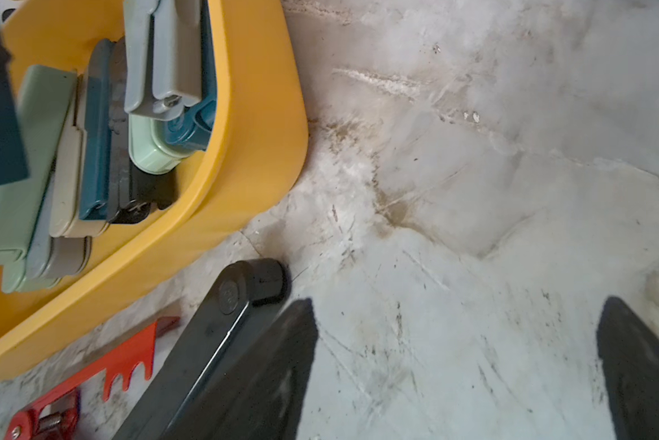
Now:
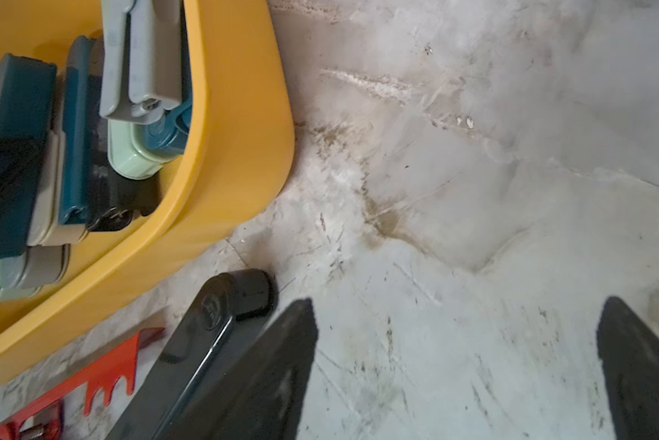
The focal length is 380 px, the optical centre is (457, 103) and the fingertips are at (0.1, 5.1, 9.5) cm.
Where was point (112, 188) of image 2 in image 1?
[131, 183]
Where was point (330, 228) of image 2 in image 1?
[342, 218]
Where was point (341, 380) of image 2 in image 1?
[352, 363]
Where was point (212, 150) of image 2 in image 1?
[234, 142]
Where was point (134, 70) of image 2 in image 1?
[157, 68]
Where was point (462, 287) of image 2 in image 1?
[468, 272]
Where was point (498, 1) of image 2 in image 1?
[503, 2]
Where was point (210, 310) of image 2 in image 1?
[227, 296]
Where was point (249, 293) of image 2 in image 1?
[265, 280]
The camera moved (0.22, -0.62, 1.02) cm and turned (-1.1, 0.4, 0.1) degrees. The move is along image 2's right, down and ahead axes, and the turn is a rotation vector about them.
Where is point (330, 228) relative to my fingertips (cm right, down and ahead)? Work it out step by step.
Match in image 1: (342, 218)
Lens distortion: small
Corrected for the turn = (342, 218) rotated by (1.1, -0.4, -0.1) degrees = (340, 211)
Parallax in y = 211 - 228 = -17 px
Pixels from centre = 211 - 103 = 108 px
Depth = (focal length * move down - pixels from centre * move ahead) / parallax = (380 * (-0.62) - 108 * 1.02) / (-17) = (-235.6 - 110.16) / (-17) = -345.76 / (-17) = 20.3 cm
Right of the camera: about -6.8 cm
Down from the camera: about 6.2 cm
From the fingertips = (right, down, depth) - fingertips = (-6.8, 6.2, 20.3) - (0.1, 5.1, 9.5) = (-6.9, 1.1, 10.8) cm
Would the fingertips close on that exact spot? no
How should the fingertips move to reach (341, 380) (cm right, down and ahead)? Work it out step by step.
Match in image 1: (352, 363)
Lens distortion: small
Corrected for the turn = (352, 363) rotated by (1.1, -0.4, -0.1) degrees = (351, 353)
Parallax in y = 353 - 380 = -27 px
Pixels from centre = 353 - 103 = 250 px
Depth = (focal length * move down - pixels from centre * move ahead) / parallax = (380 * (-0.62) - 250 * 1.02) / (-27) = (-235.6 - 255) / (-27) = -490.6 / (-27) = 18.2 cm
Right of the camera: about -5.6 cm
Down from the camera: about 12.4 cm
From the fingertips = (right, down, depth) - fingertips = (-5.6, 12.4, 18.2) - (0.1, 5.1, 9.5) = (-5.7, 7.3, 8.7) cm
Would the fingertips close on that exact spot? no
